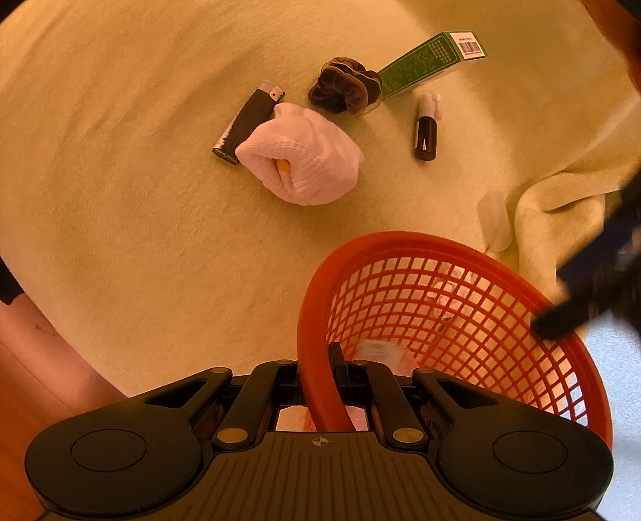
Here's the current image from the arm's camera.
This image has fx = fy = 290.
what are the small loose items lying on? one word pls Blanket
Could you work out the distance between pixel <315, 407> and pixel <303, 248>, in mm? Approx. 152 mm.
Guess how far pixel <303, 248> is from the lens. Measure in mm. Approx. 217 mm.
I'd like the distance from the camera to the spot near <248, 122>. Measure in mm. Approx. 190 mm.
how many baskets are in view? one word One
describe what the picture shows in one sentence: A black gripper is at the rim of a red plastic basket, with a scrunchie, a rolled pink cloth, a green box and a few other small items lying on a pale yellow blanket.
